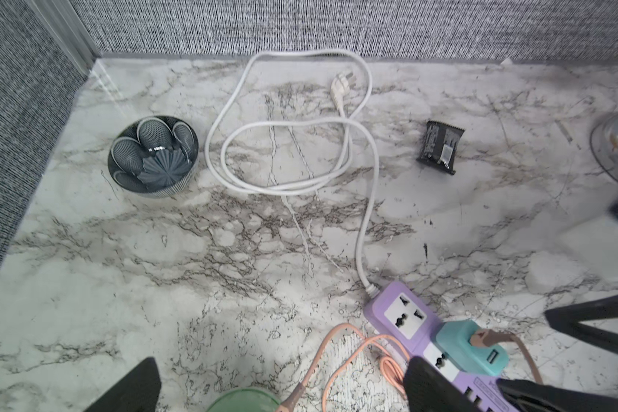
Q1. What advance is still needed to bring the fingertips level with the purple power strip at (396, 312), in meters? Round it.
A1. 0.14 meters

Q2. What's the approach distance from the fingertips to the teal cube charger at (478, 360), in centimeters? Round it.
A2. 8 centimeters

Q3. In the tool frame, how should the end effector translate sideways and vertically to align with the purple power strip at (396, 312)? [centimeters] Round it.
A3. right: 13 centimeters, then down: 11 centimeters

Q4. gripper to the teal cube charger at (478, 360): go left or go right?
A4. right

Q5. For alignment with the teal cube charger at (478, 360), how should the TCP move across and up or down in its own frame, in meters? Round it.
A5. right: 0.17 meters, then down: 0.10 meters

